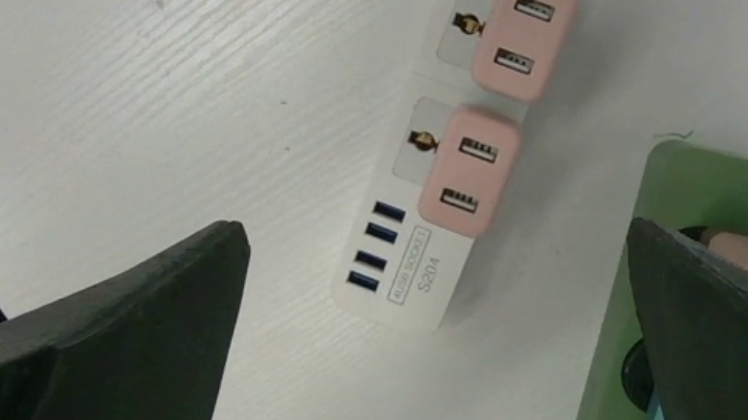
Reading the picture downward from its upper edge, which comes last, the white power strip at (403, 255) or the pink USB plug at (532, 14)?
the white power strip
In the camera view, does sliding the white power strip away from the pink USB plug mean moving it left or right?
left
